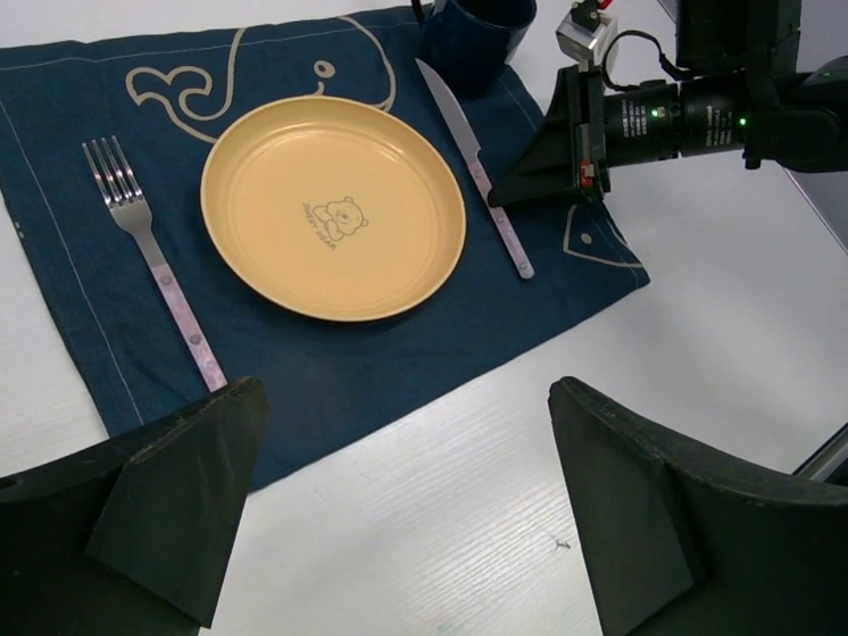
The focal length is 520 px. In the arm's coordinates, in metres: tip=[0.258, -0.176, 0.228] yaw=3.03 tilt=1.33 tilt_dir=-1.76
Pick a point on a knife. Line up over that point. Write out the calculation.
Knife: pixel (448, 106)
Going straight down, the gripper lands at: (322, 482)
Gap right in the image ≈ 0.088 m
Gap up in the image ≈ 0.343 m
Image right, in the arm's axes = (cos(yaw), sin(yaw)) = (cos(3.03), sin(3.03)) = (-0.994, 0.111)
Image up, in the arm's axes = (-sin(yaw), cos(yaw)) = (-0.111, -0.994)
Move = gap right * image right + gap up * image up = 0.088 * (-0.994, 0.111) + 0.343 * (-0.111, -0.994) = (-0.126, -0.331) m
New position = tip + move = (0.258, -0.176) + (-0.126, -0.331) = (0.132, -0.507) m
Distance to move = sqrt((-0.126)^2 + (-0.331)^2) = 0.354 m
Lined up to begin with (within 0.02 m)? 0.354 >= 0.02, so no
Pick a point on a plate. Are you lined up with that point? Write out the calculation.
Plate: pixel (334, 211)
Going straight down, the gripper lands at: (322, 482)
Gap right in the image ≈ -0.009 m (as if seen from straight overhead; perspective puts the point's pixel right of the landing spot)
Gap up in the image ≈ 0.204 m
Image right, in the arm's axes = (cos(yaw), sin(yaw)) = (cos(3.03), sin(3.03)) = (-0.994, 0.111)
Image up, in the arm's axes = (-sin(yaw), cos(yaw)) = (-0.111, -0.994)
Move = gap right * image right + gap up * image up = -0.009 * (-0.994, 0.111) + 0.204 * (-0.111, -0.994) = (-0.014, -0.204) m
New position = tip + move = (0.258, -0.176) + (-0.014, -0.204) = (0.244, -0.380) m
Distance to move = sqrt((-0.014)^2 + (-0.204)^2) = 0.204 m
Lined up (within 0.02 m)? 0.204 >= 0.02, so no
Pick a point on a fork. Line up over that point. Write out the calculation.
Fork: pixel (115, 182)
Going straight down, the gripper lands at: (322, 482)
Gap right in the image ≈ -0.163 m
Gap up in the image ≈ 0.197 m
Image right, in the arm's axes = (cos(yaw), sin(yaw)) = (cos(3.03), sin(3.03)) = (-0.994, 0.111)
Image up, in the arm's axes = (-sin(yaw), cos(yaw)) = (-0.111, -0.994)
Move = gap right * image right + gap up * image up = -0.163 * (-0.994, 0.111) + 0.197 * (-0.111, -0.994) = (0.140, -0.214) m
New position = tip + move = (0.258, -0.176) + (0.140, -0.214) = (0.398, -0.390) m
Distance to move = sqrt(0.140^2 + (-0.214)^2) = 0.256 m
Lined up to begin with (within 0.02 m)? 0.256 >= 0.02, so no
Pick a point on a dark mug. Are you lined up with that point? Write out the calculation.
Dark mug: pixel (472, 39)
Going straight down, the gripper lands at: (322, 482)
Gap right in the image ≈ 0.089 m
Gap up in the image ≈ 0.361 m
Image right, in the arm's axes = (cos(yaw), sin(yaw)) = (cos(3.03), sin(3.03)) = (-0.994, 0.111)
Image up, in the arm's axes = (-sin(yaw), cos(yaw)) = (-0.111, -0.994)
Move = gap right * image right + gap up * image up = 0.089 * (-0.994, 0.111) + 0.361 * (-0.111, -0.994) = (-0.129, -0.349) m
New position = tip + move = (0.258, -0.176) + (-0.129, -0.349) = (0.129, -0.525) m
Distance to move = sqrt((-0.129)^2 + (-0.349)^2) = 0.372 m
Lined up (within 0.02 m)? 0.372 >= 0.02, so no
